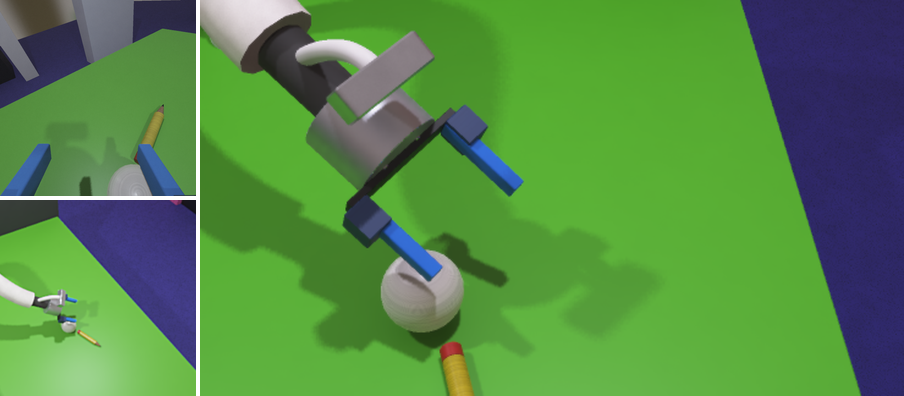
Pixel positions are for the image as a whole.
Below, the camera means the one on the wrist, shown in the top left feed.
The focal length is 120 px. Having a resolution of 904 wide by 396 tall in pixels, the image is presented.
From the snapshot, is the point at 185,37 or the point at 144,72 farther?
the point at 185,37

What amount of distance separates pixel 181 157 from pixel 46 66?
209.2 centimetres

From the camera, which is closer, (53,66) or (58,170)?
(58,170)

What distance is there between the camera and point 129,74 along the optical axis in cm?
35.4

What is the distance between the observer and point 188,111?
235 millimetres

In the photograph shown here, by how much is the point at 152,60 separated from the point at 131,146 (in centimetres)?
29.5

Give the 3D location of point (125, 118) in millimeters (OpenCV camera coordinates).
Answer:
(58, 42, 250)

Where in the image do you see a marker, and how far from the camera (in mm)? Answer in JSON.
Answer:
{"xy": [152, 129], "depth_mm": 204}

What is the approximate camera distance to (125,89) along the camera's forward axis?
309 millimetres

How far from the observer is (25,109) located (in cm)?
32.1

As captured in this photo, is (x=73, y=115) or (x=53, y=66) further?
(x=53, y=66)

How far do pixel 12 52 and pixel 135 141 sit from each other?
1775 mm

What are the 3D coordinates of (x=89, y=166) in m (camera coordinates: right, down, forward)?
(-0.015, 0.113, 0.196)

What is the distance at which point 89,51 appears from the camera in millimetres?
1582

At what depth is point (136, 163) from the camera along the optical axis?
0.616 feet

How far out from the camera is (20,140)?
0.255m

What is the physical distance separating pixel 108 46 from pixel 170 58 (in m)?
1.393

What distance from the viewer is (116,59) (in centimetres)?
42.9
